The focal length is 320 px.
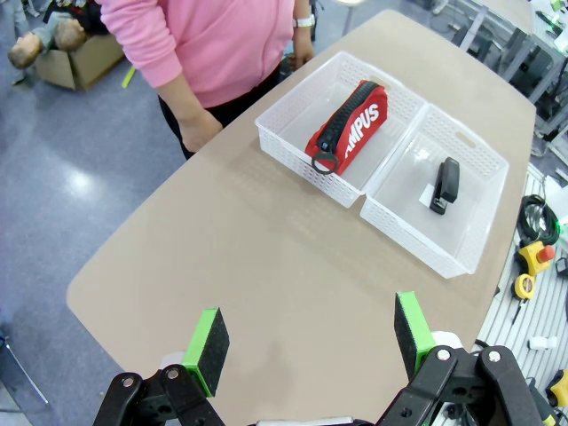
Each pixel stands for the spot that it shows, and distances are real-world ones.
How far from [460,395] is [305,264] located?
0.412 meters

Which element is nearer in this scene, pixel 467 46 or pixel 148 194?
pixel 148 194

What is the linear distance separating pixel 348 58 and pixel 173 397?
686 mm

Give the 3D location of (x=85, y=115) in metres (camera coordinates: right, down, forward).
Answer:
(-1.268, -0.650, 1.701)

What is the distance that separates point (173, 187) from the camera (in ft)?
1.734

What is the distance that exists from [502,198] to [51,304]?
1782mm

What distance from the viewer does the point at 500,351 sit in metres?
0.082

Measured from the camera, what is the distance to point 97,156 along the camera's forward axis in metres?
1.585

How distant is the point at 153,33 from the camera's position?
0.458 metres

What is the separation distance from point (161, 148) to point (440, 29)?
2713mm

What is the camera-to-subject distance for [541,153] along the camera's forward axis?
1880 mm

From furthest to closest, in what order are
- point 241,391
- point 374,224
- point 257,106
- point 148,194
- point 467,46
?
point 467,46
point 148,194
point 257,106
point 374,224
point 241,391

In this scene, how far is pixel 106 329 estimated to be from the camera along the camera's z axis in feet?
1.367

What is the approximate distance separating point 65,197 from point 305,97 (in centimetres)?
151.1

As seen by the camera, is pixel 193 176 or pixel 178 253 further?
pixel 193 176

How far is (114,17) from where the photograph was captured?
409mm

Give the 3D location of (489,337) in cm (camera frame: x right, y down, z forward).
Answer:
(47.1, 27.6, 60.2)

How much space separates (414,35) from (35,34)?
2014mm

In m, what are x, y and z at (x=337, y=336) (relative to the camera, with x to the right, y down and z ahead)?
(0.078, 0.177, 0.454)

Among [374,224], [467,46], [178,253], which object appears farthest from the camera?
[467,46]

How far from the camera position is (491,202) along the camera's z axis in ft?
1.695

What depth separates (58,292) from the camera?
125.3 cm

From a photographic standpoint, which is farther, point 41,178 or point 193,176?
point 41,178
